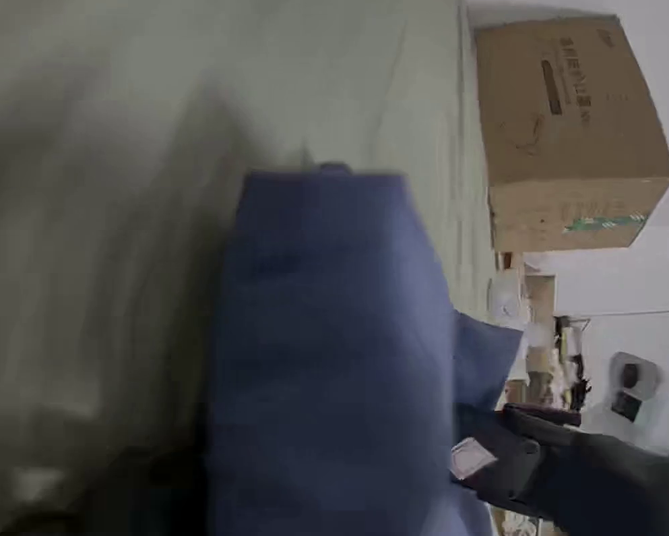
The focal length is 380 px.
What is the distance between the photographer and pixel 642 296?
7.764ft

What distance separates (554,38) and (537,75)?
0.577ft

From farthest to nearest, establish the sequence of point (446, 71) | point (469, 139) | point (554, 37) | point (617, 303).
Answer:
point (617, 303)
point (554, 37)
point (469, 139)
point (446, 71)

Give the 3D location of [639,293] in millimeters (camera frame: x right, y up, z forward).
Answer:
(2403, -201, 2384)

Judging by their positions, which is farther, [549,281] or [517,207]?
[549,281]

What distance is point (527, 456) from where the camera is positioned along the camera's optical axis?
142 millimetres

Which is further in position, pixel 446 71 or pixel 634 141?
pixel 634 141

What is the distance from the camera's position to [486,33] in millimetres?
986

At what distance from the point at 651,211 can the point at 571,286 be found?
207.1 cm

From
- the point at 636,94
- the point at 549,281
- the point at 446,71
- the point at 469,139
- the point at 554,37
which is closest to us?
the point at 446,71

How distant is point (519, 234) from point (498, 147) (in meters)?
0.344

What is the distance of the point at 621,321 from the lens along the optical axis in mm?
2642

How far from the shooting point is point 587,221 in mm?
931

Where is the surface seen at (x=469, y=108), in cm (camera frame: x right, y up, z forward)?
(24.5, 30.4, 65.1)

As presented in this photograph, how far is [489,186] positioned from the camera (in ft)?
2.811

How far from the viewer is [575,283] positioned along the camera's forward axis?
8.427ft

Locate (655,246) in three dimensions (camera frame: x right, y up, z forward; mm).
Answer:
(2197, 165, 2003)

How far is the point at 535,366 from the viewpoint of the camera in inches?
64.88

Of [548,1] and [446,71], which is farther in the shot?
[548,1]

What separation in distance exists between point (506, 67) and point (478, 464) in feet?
3.614

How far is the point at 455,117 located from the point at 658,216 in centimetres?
218.3

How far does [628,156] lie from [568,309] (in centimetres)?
242.3

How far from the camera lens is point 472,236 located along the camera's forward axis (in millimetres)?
518
